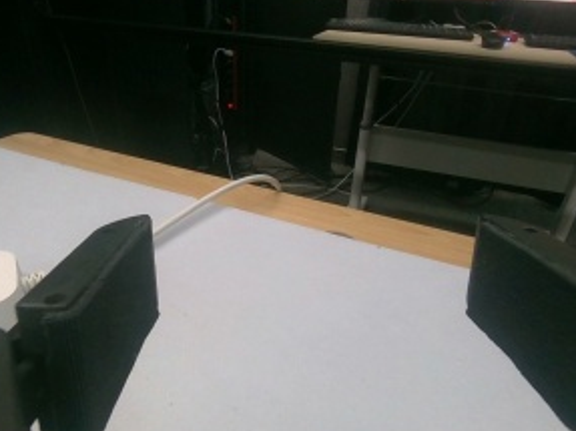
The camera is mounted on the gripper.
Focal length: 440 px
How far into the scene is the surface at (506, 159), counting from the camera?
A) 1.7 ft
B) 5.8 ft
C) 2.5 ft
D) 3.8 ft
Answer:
B
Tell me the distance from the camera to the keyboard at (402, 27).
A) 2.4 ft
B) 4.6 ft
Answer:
B
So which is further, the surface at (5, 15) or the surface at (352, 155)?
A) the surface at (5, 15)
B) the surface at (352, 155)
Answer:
B
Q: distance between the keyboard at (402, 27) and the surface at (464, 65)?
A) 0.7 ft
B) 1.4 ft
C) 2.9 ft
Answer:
B
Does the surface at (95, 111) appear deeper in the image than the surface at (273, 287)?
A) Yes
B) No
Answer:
A
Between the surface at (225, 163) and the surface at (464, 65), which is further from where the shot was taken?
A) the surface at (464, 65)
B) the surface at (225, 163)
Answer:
B
